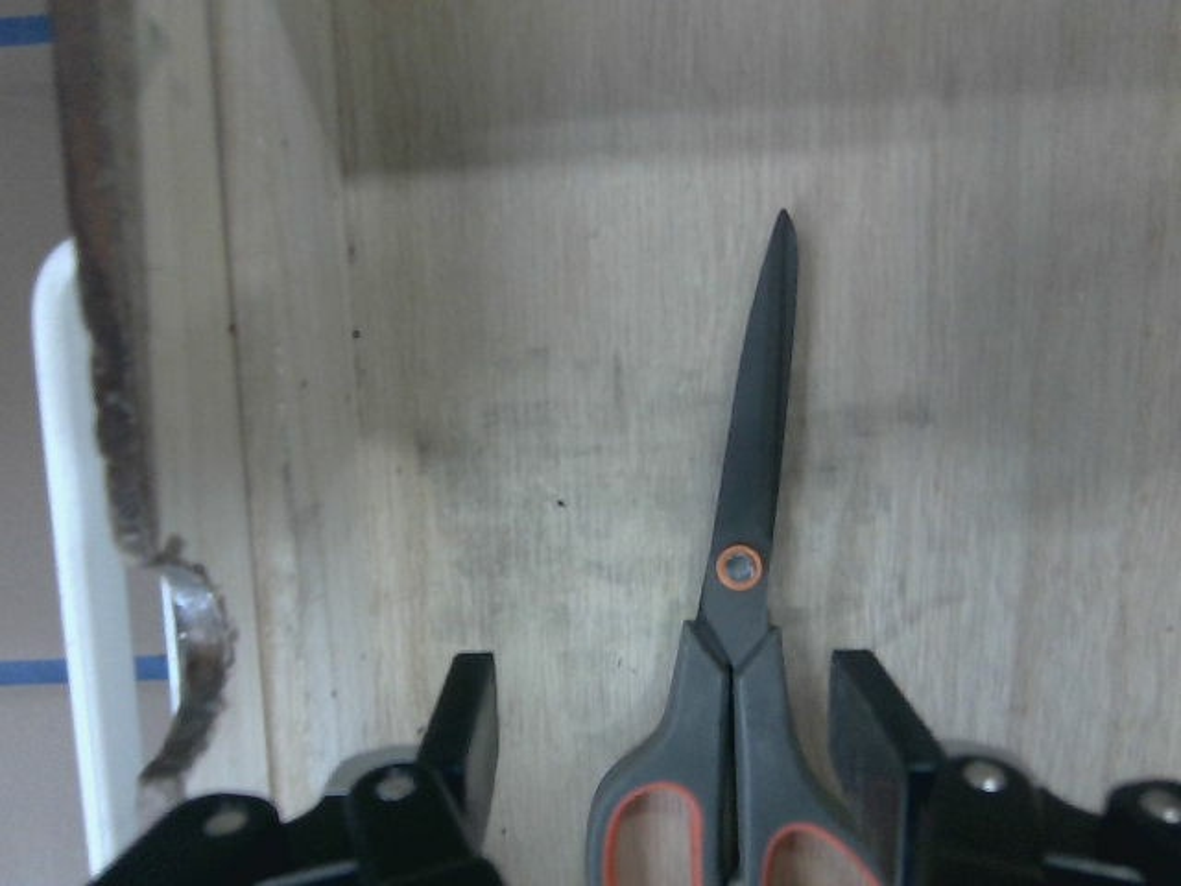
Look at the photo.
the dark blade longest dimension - 0.09 metres.
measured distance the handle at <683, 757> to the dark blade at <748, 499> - 0.06 metres.
